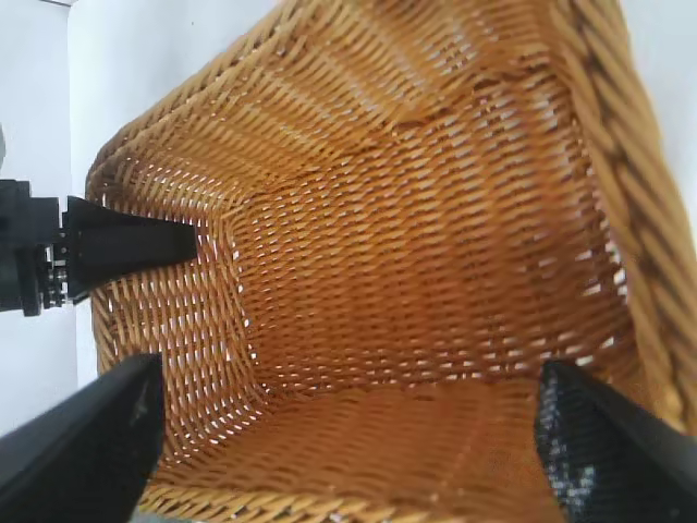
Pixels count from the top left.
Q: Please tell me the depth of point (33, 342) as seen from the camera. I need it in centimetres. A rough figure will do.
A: Approximately 73 centimetres.
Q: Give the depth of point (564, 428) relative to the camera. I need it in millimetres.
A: Roughly 109 millimetres.
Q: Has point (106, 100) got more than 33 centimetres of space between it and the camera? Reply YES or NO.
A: YES
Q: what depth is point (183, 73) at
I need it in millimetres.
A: That's 519 millimetres.
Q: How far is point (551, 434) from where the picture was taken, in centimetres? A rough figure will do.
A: About 11 centimetres from the camera.
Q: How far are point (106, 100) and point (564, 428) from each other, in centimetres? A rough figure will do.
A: I get 65 centimetres.
